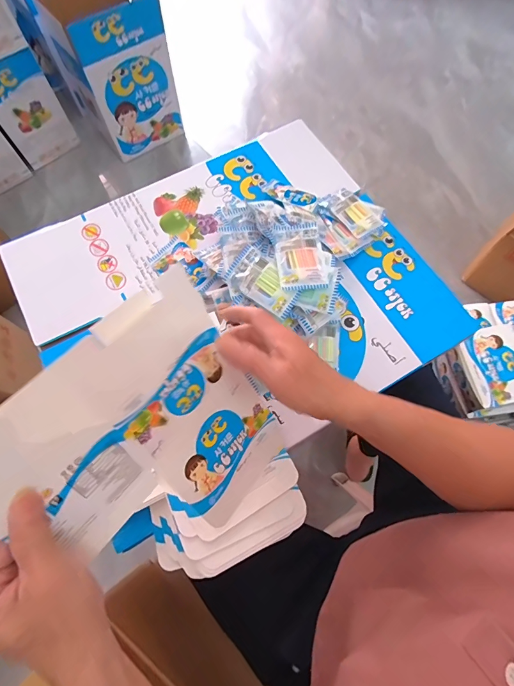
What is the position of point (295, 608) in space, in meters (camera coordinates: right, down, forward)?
(0.049, 0.342, 0.461)

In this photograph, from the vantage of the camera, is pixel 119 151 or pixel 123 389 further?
pixel 119 151

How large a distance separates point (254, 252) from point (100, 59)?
105.2cm

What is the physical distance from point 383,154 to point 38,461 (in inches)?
61.49

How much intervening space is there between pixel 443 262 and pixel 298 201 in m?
0.91

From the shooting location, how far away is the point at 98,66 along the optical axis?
109.9 cm

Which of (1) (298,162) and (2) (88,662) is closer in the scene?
(2) (88,662)

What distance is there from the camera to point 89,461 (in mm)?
298

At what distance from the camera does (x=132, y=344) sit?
32.0 cm

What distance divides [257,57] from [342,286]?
1627 millimetres

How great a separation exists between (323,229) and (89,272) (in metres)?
0.37

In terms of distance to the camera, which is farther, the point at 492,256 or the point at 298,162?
the point at 492,256

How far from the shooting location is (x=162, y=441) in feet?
1.13

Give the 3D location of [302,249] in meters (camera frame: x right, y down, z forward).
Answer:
(0.063, -0.129, 0.491)

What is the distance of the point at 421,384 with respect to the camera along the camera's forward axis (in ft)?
2.17

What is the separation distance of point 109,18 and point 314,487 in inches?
57.75

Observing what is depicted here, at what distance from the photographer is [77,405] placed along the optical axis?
0.29 metres

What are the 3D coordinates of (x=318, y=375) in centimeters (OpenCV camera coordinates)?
(5.7, 3.0, 33.0)

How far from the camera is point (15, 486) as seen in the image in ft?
0.84

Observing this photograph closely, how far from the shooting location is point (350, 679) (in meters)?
0.26

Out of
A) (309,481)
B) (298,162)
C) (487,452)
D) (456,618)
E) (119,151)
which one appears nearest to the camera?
(456,618)

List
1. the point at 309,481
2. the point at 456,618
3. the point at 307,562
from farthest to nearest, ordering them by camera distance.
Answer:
the point at 309,481 → the point at 307,562 → the point at 456,618

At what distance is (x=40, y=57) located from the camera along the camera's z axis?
4.484 feet
